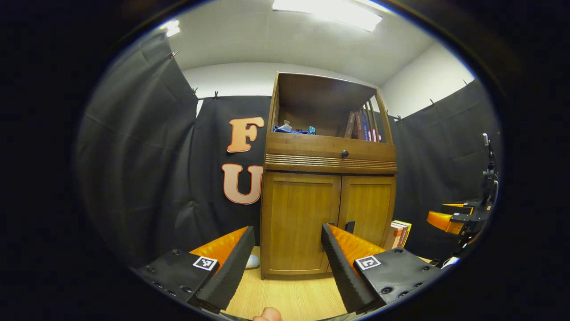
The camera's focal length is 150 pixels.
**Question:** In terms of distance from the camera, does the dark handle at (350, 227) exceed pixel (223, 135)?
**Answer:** no

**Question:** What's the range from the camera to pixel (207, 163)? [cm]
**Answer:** In camera coordinates, pixel (207, 163) has a depth of 97.5 centimeters.

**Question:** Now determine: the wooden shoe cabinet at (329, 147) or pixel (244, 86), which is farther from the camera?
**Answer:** Depth comparison of the wooden shoe cabinet at (329, 147) and pixel (244, 86): the farther is pixel (244, 86).

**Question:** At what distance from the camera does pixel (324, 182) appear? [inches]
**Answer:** Along the camera's viewing axis, pixel (324, 182) is 19.0 inches out.

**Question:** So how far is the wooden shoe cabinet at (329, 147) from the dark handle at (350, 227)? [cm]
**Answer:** The wooden shoe cabinet at (329, 147) and the dark handle at (350, 227) are 34.2 centimeters apart.

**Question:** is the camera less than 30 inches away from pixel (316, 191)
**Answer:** yes

